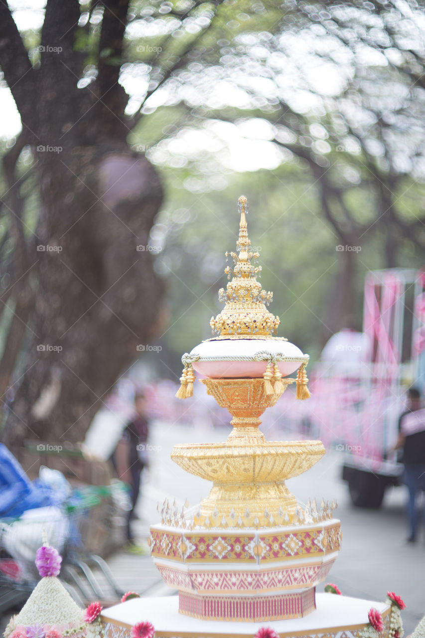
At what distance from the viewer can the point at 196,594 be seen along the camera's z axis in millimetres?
6344

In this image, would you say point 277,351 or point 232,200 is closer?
point 277,351

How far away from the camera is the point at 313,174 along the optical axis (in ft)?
72.4

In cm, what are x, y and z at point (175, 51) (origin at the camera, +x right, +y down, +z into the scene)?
(-39, -285, 1616)

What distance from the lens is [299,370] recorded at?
740 cm

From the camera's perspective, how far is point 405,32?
16.0m

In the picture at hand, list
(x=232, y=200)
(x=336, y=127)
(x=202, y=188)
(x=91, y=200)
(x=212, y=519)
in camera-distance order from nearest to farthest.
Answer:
(x=212, y=519) → (x=91, y=200) → (x=336, y=127) → (x=202, y=188) → (x=232, y=200)

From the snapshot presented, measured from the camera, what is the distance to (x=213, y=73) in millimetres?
16891

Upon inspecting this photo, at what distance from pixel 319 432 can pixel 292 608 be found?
51.5ft

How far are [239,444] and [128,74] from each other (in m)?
9.18

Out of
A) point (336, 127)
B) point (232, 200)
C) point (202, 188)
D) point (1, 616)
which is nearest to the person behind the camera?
point (1, 616)

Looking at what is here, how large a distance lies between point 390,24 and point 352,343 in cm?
764

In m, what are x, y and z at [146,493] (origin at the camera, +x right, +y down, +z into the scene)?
(-1.03, 2.70, 23.53)

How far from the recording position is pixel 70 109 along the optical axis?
1486 centimetres

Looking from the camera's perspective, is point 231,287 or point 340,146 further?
point 340,146

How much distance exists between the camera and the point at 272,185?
104ft

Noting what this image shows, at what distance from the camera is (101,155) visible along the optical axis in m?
15.1

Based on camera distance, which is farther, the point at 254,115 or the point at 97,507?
the point at 254,115

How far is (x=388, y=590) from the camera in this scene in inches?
504

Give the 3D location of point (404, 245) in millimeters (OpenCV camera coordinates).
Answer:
(2931, -1113, 23156)

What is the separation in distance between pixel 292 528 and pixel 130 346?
973 centimetres

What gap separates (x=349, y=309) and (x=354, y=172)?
950cm

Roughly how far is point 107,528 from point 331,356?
1053 centimetres
